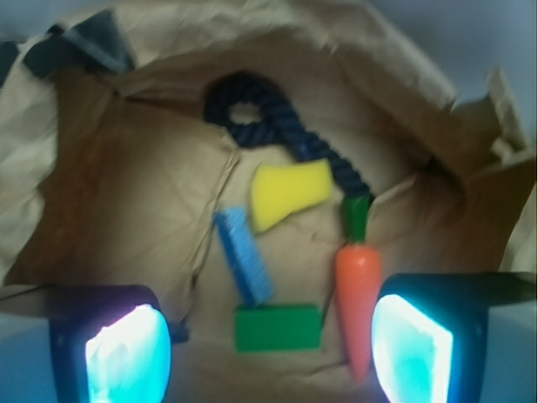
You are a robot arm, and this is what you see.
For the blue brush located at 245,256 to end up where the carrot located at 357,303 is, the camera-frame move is 73 mm to the right, 31 mm down and 0 mm back.
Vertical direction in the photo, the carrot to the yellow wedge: up.
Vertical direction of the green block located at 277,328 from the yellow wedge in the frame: down
